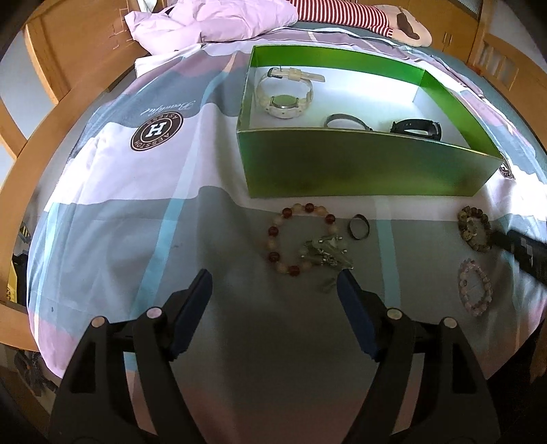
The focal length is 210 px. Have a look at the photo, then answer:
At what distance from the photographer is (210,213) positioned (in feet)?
0.48

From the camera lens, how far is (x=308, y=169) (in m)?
0.14

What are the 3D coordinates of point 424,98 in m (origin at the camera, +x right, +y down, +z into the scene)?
(0.242, -0.191, 0.230)

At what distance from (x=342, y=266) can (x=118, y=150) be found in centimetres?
30.2

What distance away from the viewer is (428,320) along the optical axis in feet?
0.39

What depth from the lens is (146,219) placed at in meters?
0.17

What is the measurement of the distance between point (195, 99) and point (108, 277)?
0.26 m

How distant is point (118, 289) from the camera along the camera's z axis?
134mm

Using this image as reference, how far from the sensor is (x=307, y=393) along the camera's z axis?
0.10 meters

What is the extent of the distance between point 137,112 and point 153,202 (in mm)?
194

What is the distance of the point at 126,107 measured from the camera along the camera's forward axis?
248mm

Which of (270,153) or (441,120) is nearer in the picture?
(270,153)

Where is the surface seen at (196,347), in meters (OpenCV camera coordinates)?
(-0.053, 0.090, 0.119)

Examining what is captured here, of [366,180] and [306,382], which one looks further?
[366,180]

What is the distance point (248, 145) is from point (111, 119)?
28.3cm

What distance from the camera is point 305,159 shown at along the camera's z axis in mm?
134

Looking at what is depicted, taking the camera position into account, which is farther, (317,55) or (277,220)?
(317,55)

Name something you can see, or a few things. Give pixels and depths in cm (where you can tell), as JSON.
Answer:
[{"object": "white watch", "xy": [285, 99], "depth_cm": 22.1}, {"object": "red-and-cream bead bracelet", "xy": [301, 237]}, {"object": "dark bead bracelet", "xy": [475, 229]}, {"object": "striped pillow", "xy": [345, 13]}, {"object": "black band", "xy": [415, 128]}, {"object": "thin metal bangle", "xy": [345, 120]}]
